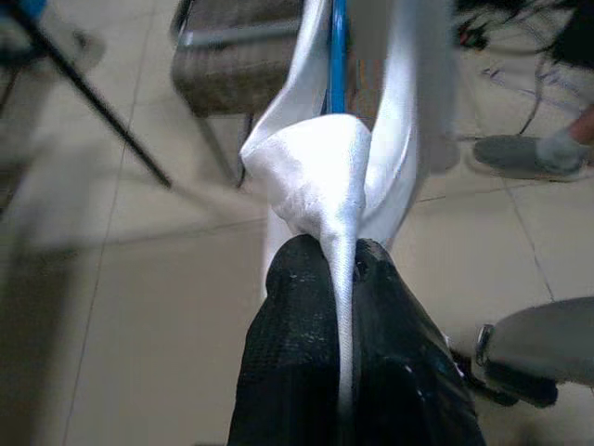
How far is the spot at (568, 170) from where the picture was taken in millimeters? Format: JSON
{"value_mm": 913}
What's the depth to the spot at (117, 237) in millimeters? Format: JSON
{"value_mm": 1073}
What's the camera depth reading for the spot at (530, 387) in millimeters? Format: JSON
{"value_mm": 463}
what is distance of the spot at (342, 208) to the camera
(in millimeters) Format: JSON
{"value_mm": 75}
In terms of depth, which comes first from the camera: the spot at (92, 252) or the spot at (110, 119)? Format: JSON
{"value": "spot at (110, 119)"}
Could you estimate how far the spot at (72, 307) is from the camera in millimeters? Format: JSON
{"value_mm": 999}
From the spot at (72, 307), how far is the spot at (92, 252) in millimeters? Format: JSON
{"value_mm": 157}
